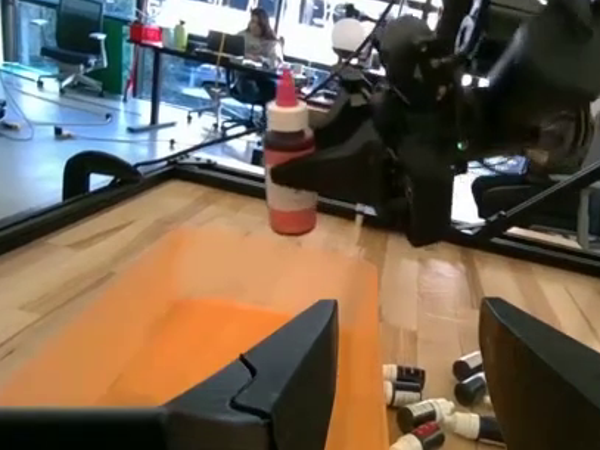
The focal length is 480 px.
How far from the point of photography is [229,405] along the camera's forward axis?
2.44 inches

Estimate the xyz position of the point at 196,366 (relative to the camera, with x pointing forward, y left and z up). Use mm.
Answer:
(374, 77, -108)

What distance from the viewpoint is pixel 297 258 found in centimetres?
45.1

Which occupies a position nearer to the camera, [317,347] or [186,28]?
[317,347]

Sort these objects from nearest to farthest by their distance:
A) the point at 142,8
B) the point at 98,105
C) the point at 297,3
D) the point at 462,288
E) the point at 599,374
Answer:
the point at 599,374
the point at 462,288
the point at 297,3
the point at 142,8
the point at 98,105

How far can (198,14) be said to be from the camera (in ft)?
12.830

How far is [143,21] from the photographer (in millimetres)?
4020

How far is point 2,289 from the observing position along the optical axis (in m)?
0.435

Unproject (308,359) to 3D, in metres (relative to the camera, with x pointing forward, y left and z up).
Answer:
(0.077, -0.002, -0.022)

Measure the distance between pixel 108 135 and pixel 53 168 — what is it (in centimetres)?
71.2

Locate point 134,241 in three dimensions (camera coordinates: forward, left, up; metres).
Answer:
(0.565, 0.182, -0.019)

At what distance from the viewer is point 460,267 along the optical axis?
2.114 ft

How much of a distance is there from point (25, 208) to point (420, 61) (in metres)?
2.760

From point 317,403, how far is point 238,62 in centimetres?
390.8

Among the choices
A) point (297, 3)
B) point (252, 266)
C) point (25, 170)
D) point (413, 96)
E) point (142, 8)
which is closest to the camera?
point (413, 96)

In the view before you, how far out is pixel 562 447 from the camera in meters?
0.064

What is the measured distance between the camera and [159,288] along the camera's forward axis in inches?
16.62

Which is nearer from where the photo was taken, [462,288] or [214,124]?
[462,288]

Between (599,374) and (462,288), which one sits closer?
(599,374)

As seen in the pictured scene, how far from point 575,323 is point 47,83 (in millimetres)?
5081

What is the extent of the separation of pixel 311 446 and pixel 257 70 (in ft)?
12.532

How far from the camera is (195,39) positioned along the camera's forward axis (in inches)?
155.33

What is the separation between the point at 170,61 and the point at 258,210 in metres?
3.916
